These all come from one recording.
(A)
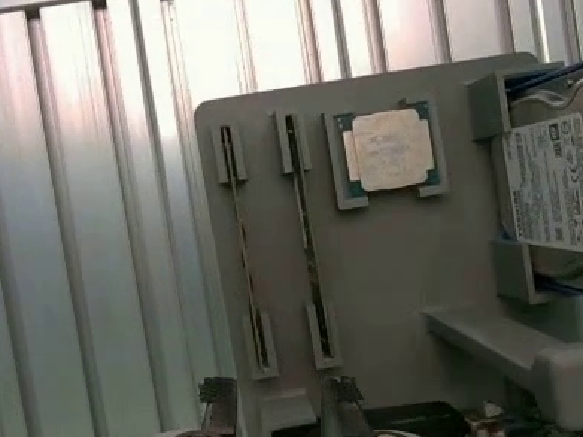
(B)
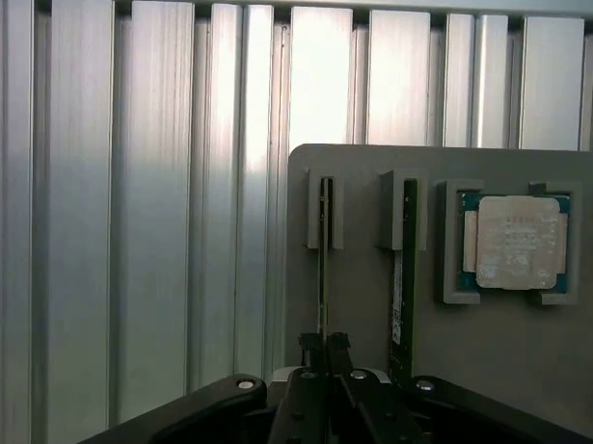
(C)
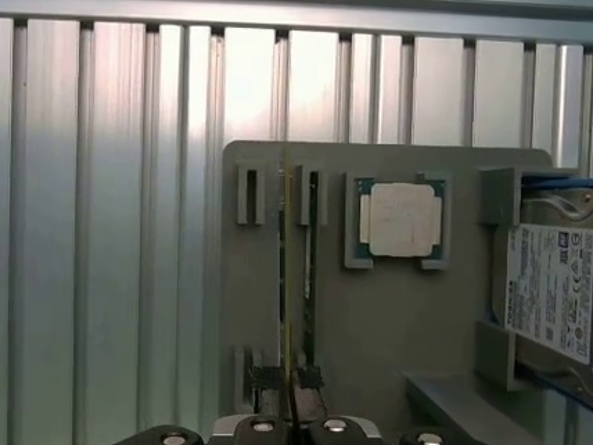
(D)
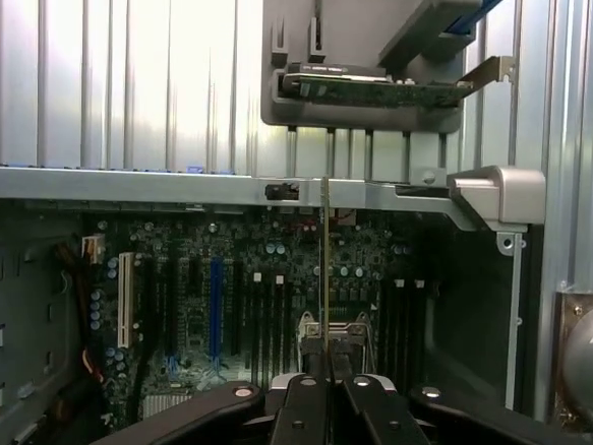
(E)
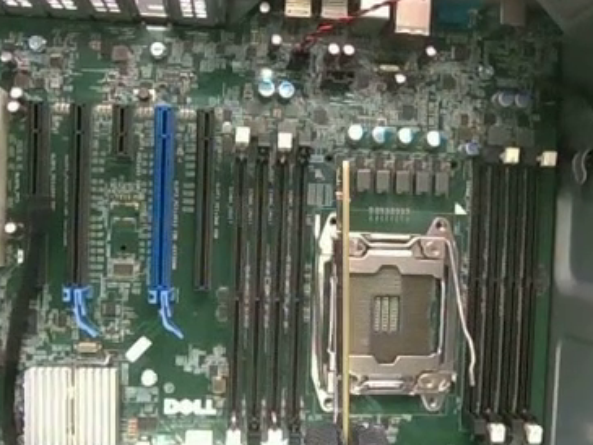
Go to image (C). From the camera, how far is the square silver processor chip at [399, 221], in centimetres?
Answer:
Depth: 33.0 centimeters.
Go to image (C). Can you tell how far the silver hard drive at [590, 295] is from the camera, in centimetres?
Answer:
Close to 25.8 centimeters.
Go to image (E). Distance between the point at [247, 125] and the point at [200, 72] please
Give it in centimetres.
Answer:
Approximately 3.6 centimeters.
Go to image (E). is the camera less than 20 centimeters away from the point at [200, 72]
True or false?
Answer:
False
